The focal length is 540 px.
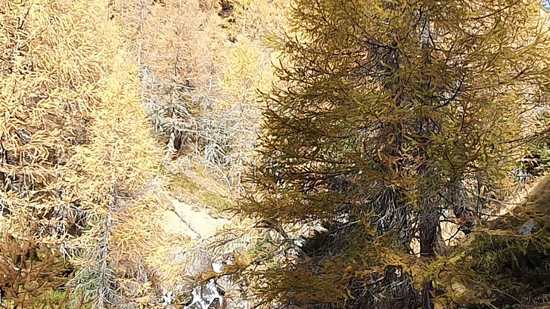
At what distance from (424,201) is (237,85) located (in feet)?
70.4

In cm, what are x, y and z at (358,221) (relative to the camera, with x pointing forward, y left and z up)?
(766, -124, -97)

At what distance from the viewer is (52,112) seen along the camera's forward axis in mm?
14981

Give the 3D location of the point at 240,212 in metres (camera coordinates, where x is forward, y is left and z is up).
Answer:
(8.55, 0.48, -0.90)

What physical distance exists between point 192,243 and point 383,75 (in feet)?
38.7

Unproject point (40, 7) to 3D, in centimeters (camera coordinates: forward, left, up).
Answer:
(1405, 562, 365)

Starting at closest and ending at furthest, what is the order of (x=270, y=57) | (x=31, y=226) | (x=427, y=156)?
(x=427, y=156) → (x=31, y=226) → (x=270, y=57)

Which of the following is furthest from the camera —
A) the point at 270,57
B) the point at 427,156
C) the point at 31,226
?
the point at 270,57

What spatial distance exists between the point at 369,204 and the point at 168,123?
23509 millimetres

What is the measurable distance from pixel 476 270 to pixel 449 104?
9.97 feet

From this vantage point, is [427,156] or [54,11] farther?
[54,11]

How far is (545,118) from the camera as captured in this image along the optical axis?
32.7 ft

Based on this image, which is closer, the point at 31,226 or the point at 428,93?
the point at 428,93

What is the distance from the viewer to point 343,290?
7.20 metres

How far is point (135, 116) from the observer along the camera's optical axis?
1655cm

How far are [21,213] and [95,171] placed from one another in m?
1.95

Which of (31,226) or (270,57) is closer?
(31,226)

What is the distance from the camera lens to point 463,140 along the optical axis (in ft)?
22.1

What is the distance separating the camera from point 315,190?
8048mm

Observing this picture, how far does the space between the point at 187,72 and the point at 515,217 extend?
26.7 m

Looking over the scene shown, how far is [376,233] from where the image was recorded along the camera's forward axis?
7055 millimetres

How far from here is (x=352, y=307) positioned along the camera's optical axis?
28.6ft

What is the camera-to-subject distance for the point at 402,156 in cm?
719
